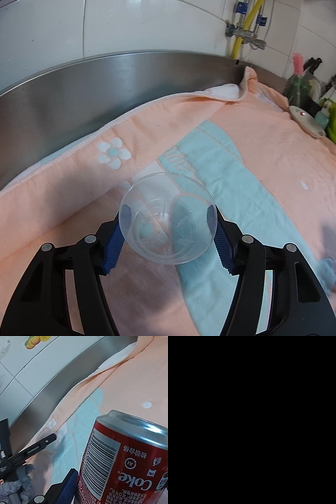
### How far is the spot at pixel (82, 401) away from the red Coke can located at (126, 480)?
41.1 cm.

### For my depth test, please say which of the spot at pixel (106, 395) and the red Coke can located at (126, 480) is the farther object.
The spot at pixel (106, 395).

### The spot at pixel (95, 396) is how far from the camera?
44.5 cm.

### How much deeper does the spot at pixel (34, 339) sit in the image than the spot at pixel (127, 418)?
34.8 cm.

